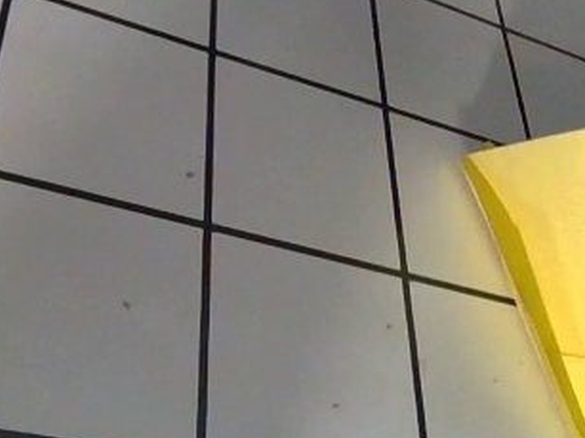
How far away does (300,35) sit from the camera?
40.8 cm

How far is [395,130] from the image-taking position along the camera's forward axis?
1.339ft

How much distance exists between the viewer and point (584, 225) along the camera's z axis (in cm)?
37.2

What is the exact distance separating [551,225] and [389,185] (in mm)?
78

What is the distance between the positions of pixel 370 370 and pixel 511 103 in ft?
0.721

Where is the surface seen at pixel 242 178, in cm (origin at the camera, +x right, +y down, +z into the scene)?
(-2.3, -1.8, 34.0)

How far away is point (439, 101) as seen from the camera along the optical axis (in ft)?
1.438

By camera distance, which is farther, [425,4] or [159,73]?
[425,4]

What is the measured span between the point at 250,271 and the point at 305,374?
48 millimetres

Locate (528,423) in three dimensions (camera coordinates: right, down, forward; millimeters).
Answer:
(104, 92, 353)

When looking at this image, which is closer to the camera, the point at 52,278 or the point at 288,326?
the point at 52,278

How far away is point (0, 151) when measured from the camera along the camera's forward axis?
0.933 ft

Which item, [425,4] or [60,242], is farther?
[425,4]

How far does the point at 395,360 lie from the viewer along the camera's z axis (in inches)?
13.10

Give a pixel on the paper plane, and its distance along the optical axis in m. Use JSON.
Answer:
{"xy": [564, 269], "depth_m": 0.375}

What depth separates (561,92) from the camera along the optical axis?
0.505m

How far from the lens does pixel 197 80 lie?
35.6 centimetres

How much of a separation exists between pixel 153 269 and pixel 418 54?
0.757 ft
